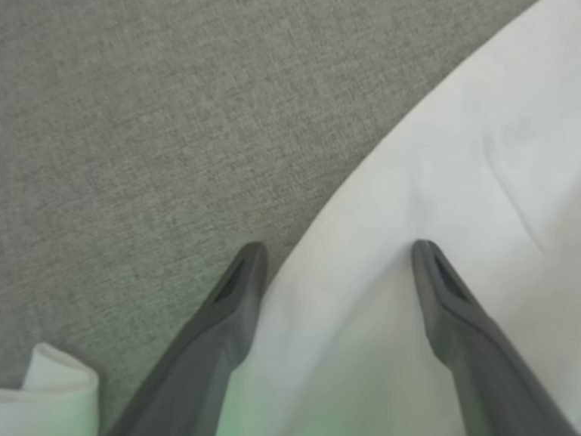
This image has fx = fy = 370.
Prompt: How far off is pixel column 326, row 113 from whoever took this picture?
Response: about 10.1 centimeters

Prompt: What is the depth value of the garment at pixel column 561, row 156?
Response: about 9.8 centimeters

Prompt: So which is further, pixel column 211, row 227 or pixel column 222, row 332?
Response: pixel column 211, row 227

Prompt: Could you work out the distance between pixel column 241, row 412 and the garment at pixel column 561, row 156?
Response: about 11.3 centimeters

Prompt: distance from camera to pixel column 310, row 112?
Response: about 10.2 centimeters

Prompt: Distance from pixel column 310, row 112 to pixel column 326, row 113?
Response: about 0.4 centimeters

